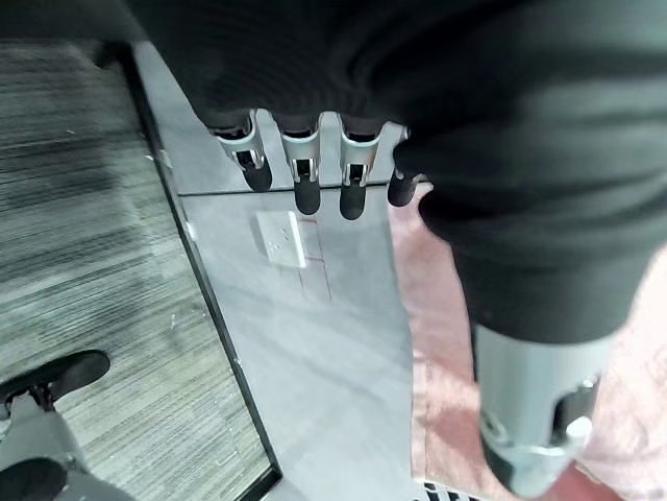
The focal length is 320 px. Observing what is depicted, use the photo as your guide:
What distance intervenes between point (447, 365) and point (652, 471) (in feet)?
0.554

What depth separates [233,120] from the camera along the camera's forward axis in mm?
114

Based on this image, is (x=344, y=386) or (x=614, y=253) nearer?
(x=614, y=253)

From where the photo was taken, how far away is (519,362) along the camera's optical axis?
3.21 inches

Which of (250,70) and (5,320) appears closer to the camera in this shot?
(250,70)

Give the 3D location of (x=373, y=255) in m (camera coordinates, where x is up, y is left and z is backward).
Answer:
(0.019, -0.041, -0.411)

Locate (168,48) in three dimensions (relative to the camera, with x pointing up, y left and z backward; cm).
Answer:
(5.1, 4.0, -7.5)

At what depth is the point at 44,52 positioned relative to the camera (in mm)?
554

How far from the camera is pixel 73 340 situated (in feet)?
2.082

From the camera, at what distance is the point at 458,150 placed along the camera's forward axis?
0.198 feet

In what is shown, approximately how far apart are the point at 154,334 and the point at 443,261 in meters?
0.689

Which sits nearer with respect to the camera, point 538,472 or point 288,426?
point 538,472

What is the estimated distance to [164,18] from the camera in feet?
0.219

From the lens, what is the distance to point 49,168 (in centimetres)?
57.8

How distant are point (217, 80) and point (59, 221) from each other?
0.713 m

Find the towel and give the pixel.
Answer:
[447, 314]

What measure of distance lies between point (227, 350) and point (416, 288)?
659 mm

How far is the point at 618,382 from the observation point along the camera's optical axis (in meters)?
0.232
